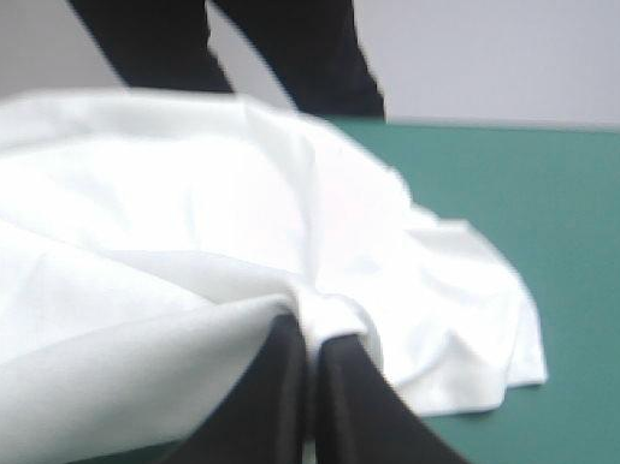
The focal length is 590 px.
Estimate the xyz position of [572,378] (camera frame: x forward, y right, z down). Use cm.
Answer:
(35.5, 15.2, 8.5)

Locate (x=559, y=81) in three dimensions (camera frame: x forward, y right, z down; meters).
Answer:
(1.382, 0.579, -0.352)

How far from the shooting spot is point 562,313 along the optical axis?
37.8 centimetres

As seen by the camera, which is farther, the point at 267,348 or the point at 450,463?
the point at 267,348

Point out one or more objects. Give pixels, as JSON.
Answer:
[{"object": "t-shirt", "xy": [139, 207]}, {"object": "cover", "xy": [450, 314]}]

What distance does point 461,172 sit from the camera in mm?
436

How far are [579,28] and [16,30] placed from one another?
1467mm

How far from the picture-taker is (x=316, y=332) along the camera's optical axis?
0.109m

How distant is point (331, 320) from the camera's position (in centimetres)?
11.6

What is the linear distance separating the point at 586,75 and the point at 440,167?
1.153 meters

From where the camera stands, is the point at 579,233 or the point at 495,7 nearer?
the point at 579,233

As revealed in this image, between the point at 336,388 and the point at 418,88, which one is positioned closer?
the point at 336,388

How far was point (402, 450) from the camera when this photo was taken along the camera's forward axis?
0.246 feet

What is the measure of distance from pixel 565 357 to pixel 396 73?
3.710 feet

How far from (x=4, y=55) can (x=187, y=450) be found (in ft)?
5.583

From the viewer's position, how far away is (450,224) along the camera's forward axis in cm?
40.3

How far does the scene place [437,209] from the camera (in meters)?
0.412

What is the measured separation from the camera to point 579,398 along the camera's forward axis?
347mm
